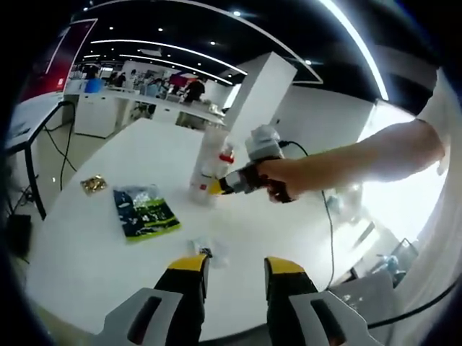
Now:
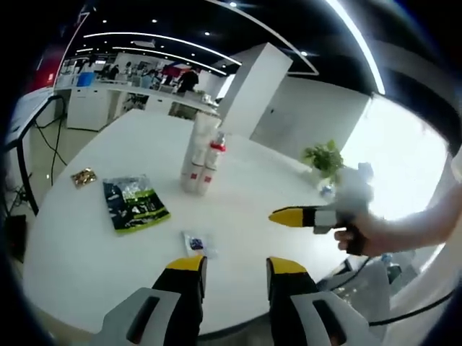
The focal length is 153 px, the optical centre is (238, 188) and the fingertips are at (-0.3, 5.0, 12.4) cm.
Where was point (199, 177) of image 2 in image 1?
[208, 188]
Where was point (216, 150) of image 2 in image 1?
[226, 162]
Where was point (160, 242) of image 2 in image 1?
[170, 250]
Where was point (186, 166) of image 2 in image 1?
[195, 176]
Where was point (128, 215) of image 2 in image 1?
[138, 223]
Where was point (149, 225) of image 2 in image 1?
[160, 234]
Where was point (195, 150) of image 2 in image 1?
[204, 161]
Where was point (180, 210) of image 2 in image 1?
[191, 220]
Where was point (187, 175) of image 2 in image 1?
[196, 186]
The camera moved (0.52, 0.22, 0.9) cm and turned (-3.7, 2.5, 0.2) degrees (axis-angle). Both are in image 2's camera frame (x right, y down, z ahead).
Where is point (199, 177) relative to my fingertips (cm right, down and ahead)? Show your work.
In image 1: (208, 188)
Lens distortion: small
Corrected for the turn = (208, 188) rotated by (3.7, -2.5, -0.2) degrees = (201, 178)
Disparity in x = 201 - 199 = 2 px, too small to triangulate
Depth by eye ~ 34.8 cm
Right of the camera = (x - centre x) * depth / focal length = (199 - 238) * 34.8 / 153 = -8.9 cm
Down from the camera = (y - centre y) * depth / focal length = (177 - 188) * 34.8 / 153 = -2.5 cm
From the fingertips = (right, down, depth) - fingertips = (-8.9, -2.5, 34.8) - (-0.3, 5.0, 12.4) = (-8.6, -7.5, 22.4) cm
Would closing now pinch that exact spot? no
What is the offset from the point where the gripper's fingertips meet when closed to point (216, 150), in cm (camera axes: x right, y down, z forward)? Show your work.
In image 1: (226, 162)
Lens distortion: small
Corrected for the turn = (226, 162) rotated by (3.7, -2.5, -0.2) degrees = (219, 152)
Disparity in x = 219 - 216 = 3 px, too small to triangulate
Depth by eye ~ 34.9 cm
Right of the camera ~ -5.0 cm
Down from the camera ~ -9.0 cm
From the fingertips = (right, down, depth) - fingertips = (-5.0, -9.0, 34.9) - (-0.3, 5.0, 12.4) = (-4.7, -14.0, 22.5) cm
Would closing now pinch that exact spot? no
